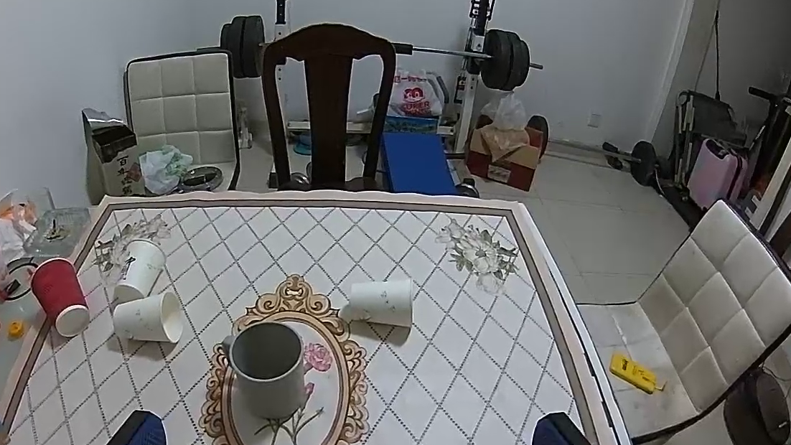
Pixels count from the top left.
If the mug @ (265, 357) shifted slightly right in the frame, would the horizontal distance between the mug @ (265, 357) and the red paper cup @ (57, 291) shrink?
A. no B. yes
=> A. no
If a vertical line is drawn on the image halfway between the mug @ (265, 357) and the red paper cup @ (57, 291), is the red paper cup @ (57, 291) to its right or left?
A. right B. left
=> B. left
